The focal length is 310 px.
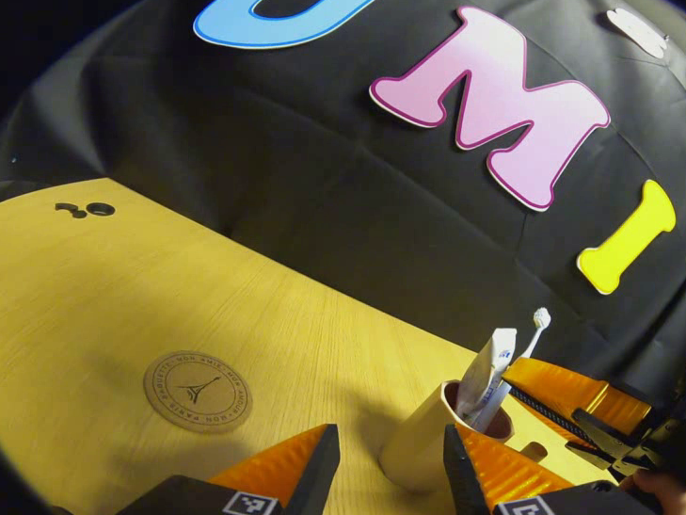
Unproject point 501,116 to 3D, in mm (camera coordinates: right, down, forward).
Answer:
(222, -256, 368)

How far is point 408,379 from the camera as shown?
1.222 ft

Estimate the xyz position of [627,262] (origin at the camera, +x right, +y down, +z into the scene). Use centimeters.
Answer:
(59.5, -1.7, 43.2)

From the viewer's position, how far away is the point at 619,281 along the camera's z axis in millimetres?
451

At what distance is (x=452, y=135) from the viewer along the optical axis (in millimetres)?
395

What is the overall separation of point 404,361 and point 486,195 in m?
0.321

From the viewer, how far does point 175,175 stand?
1.496ft

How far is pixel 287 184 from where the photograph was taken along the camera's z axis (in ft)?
1.489

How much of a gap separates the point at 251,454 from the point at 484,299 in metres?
0.483

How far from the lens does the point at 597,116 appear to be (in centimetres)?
33.8

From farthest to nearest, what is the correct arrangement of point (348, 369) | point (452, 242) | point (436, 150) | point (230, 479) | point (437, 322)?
1. point (437, 322)
2. point (452, 242)
3. point (436, 150)
4. point (348, 369)
5. point (230, 479)

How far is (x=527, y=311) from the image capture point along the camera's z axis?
512mm

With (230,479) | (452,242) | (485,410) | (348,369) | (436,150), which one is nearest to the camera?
(230,479)

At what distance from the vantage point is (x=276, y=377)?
274 millimetres

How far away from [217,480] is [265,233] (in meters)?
0.451

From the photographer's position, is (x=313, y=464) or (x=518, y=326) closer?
(x=313, y=464)

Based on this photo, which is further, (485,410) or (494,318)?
(494,318)

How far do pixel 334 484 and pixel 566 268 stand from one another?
55.7 centimetres

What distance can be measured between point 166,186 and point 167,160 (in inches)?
2.17

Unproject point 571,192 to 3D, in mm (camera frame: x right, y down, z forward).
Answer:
(382, -146, 402)

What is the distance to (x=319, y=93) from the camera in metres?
0.381

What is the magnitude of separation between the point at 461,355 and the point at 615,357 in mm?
529

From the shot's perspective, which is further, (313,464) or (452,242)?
(452,242)
